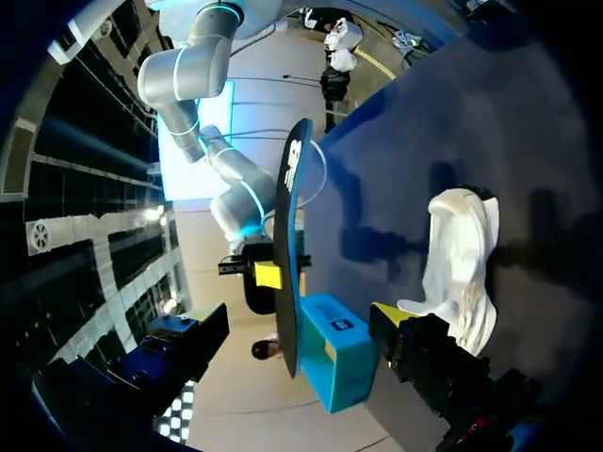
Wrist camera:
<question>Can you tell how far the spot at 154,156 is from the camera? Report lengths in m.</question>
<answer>about 4.887 m</answer>
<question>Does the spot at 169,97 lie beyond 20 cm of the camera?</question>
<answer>yes</answer>
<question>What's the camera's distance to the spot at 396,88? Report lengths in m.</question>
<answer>about 0.338 m</answer>
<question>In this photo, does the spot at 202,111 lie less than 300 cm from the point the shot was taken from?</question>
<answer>yes</answer>
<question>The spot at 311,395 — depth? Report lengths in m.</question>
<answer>about 1.621 m</answer>
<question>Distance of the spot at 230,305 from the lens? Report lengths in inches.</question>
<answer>about 97.0 in</answer>
